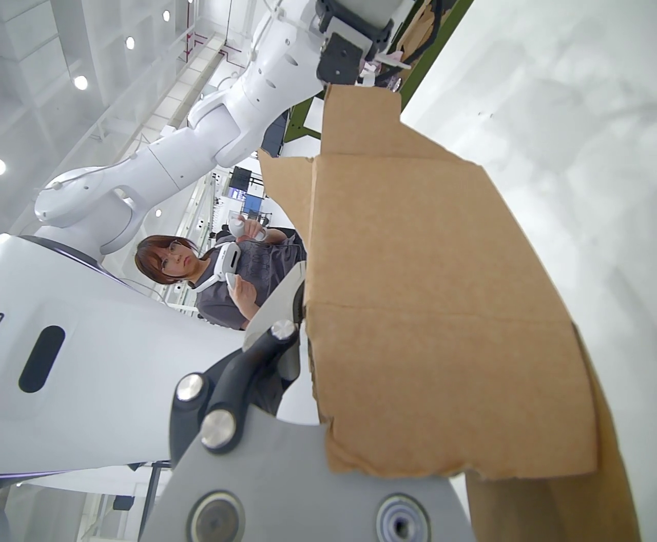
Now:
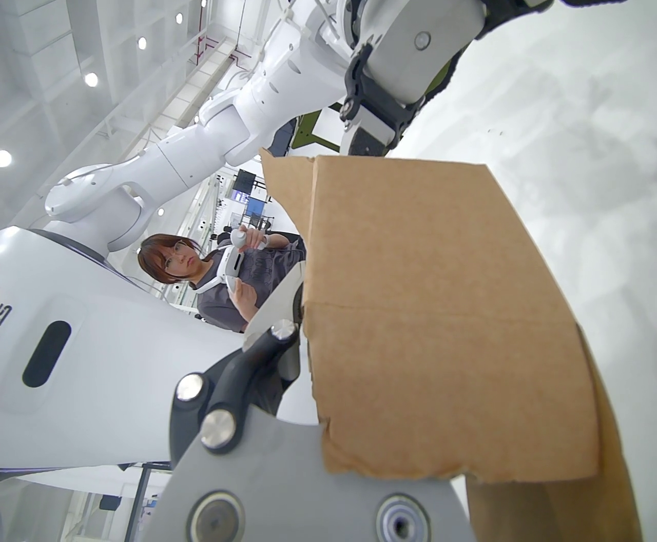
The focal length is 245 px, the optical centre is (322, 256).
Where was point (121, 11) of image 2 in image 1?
[107, 11]
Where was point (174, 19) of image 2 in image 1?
[161, 16]
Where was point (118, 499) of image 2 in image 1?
[131, 498]
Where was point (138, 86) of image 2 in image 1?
[129, 86]
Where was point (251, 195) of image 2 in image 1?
[248, 192]
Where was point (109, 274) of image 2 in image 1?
[104, 278]
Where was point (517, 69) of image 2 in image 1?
[506, 50]
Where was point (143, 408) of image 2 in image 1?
[143, 409]
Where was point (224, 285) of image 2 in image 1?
[222, 283]
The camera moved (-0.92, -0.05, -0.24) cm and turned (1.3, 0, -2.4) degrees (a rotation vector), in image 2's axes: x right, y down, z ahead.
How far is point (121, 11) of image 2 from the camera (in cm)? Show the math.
In image 1: (107, 11)
Lens distortion: too large to triangulate
Estimated depth: about 342.5 cm
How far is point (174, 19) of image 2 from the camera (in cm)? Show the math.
In image 1: (161, 16)
Lens distortion: too large to triangulate
Estimated depth: about 450.3 cm
